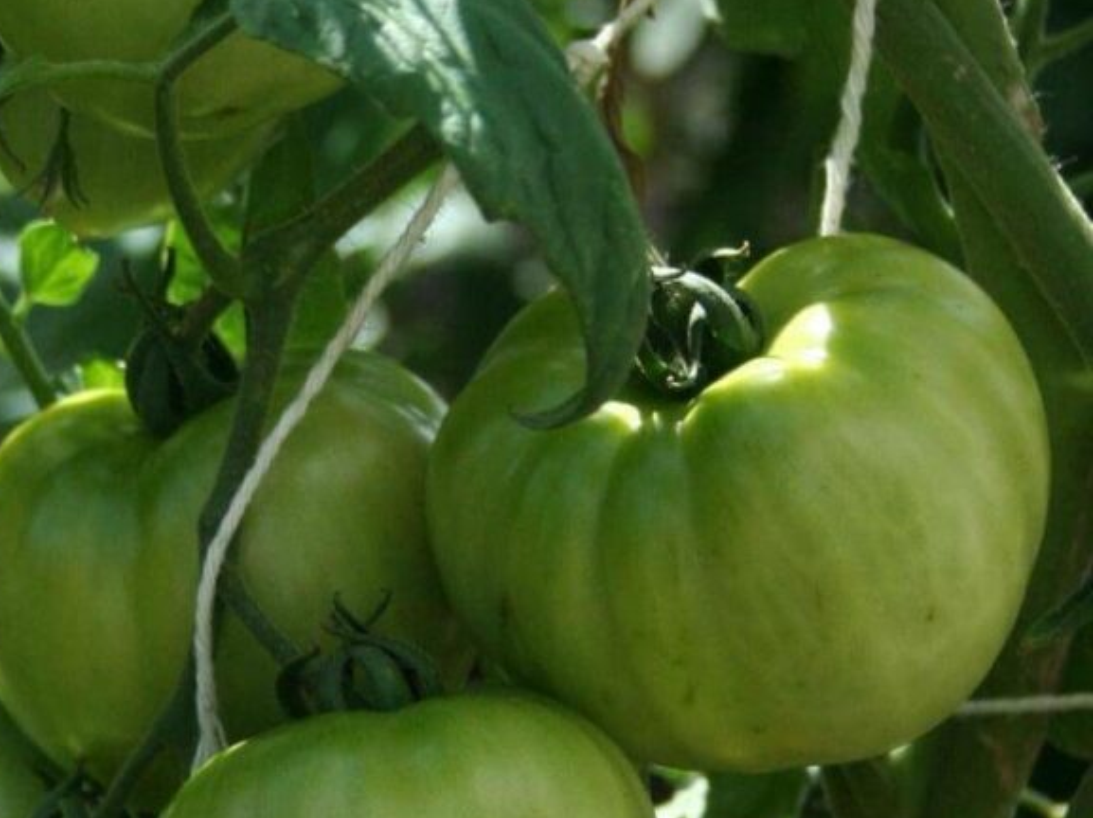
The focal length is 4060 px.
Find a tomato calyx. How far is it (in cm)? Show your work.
Pixel: (175, 364)
Opposite edges: (167, 258), (186, 421)
Span in pixels = √((186 - 167)² + (421 - 258)²) = 164 px
Physical span ≈ 2.4 cm
Depth = focal length · physical span / span in pixels = 4060 · 2.4 / 164 = 59.4 cm
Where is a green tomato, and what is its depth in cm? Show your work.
Pixel: (760, 515)
Opposite edges: (451, 591), (1044, 440)
Span in pixels = √((1044 - 451)² + (591 - 440)²) = 612 px
Physical span ≈ 7.9 cm
Depth = focal length · physical span / span in pixels = 4060 · 7.9 / 612 = 52.4 cm
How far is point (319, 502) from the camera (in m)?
0.556
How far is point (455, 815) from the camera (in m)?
0.512
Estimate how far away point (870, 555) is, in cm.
51.7
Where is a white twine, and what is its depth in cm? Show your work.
Pixel: (268, 459)
Opposite edges: (192, 765), (447, 167)
Span in pixels = √((447 - 192)² + (765 - 167)²) = 650 px
Physical span ≈ 8.4 cm
Depth = focal length · physical span / span in pixels = 4060 · 8.4 / 650 = 52.5 cm
